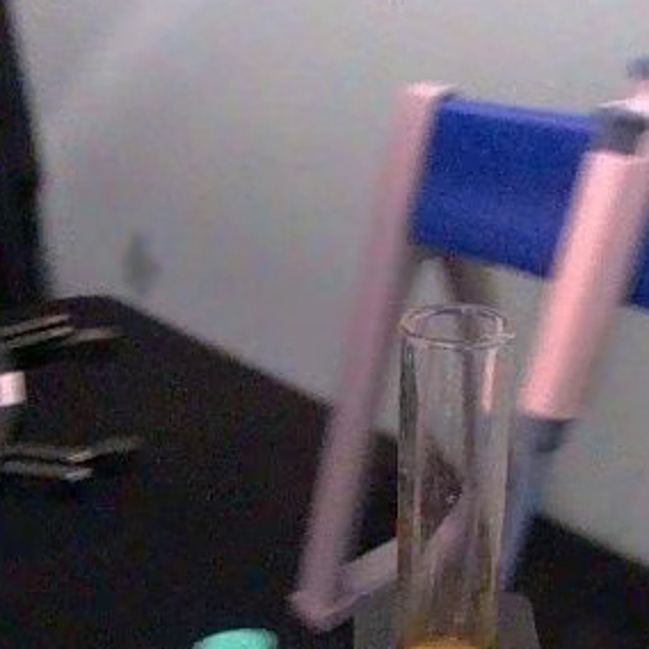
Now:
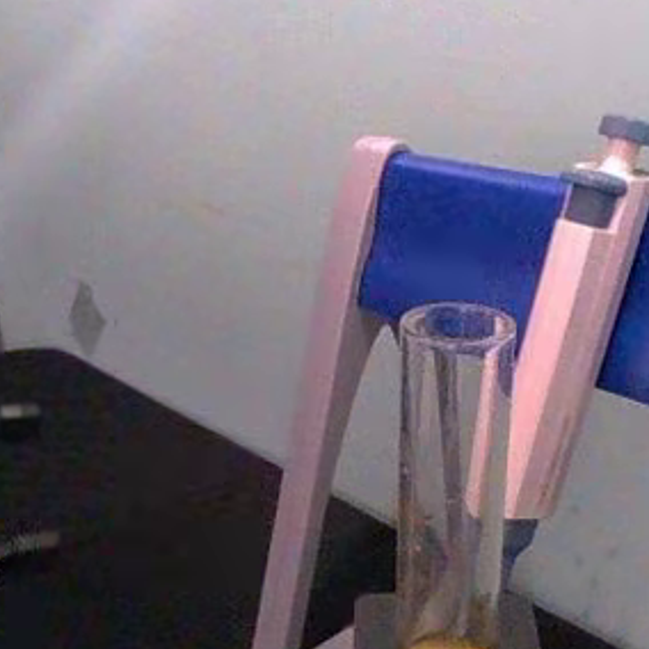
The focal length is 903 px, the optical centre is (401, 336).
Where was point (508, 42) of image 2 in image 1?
out of view
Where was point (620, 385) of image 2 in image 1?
[647, 299]
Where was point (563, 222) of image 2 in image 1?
[595, 155]
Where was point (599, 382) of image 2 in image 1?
[628, 298]
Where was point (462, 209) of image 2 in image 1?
[505, 148]
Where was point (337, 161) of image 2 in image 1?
[386, 105]
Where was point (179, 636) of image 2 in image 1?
[239, 549]
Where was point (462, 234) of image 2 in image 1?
[505, 171]
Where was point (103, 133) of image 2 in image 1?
[158, 90]
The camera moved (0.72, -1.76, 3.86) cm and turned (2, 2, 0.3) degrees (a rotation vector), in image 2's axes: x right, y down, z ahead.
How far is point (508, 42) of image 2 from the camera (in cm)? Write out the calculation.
In image 1: out of view, so can't triangulate
Estimated depth ≈ 45.0 cm
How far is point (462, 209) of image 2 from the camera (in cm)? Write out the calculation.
In image 1: (505, 148)
Lens distortion: small
Corrected for the turn = (505, 148) rotated by (-2, -2, -0.3) degrees = (472, 181)
Parallax in y = 181 - 209 = -28 px
Pixels from centre = 181 - 336 = -155 px
Depth = (focal length * move down - pixels from centre * move ahead) / parallax = (903 * (-1.76) - (-155) * 3.86) / (-28) = (-1589.28 - (-598.3)) / (-28) = -990.98 / (-28) = 35.4 cm
